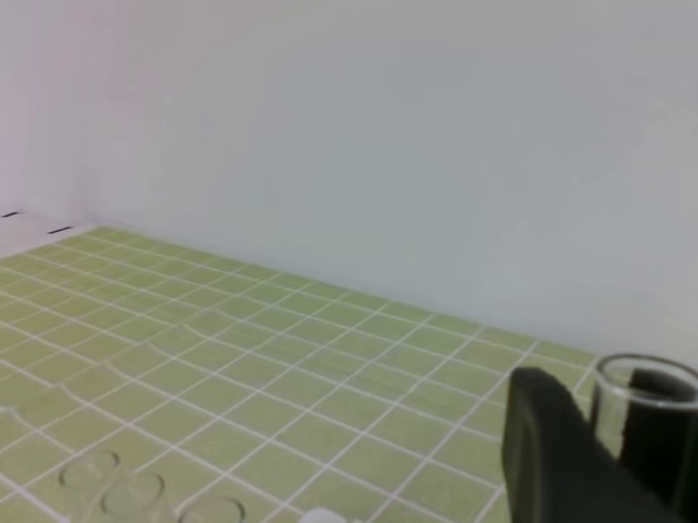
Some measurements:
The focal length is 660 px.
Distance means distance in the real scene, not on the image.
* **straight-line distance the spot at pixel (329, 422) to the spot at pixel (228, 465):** 7.6 cm
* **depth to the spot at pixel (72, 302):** 65.8 cm
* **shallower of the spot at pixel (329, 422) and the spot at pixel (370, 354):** the spot at pixel (329, 422)
